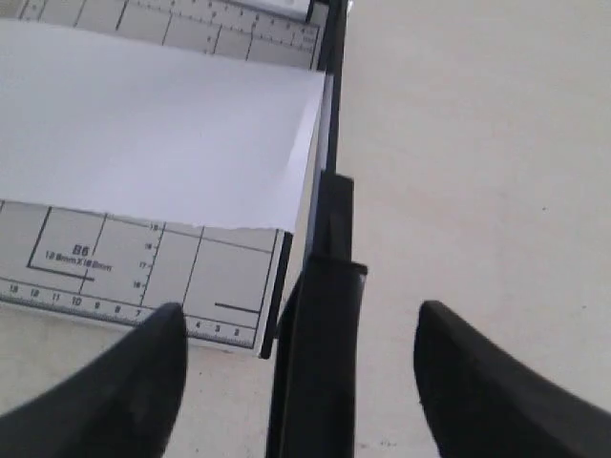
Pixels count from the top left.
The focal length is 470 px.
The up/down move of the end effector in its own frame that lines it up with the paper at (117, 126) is 2 cm up.
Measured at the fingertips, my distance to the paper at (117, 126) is 19 cm.
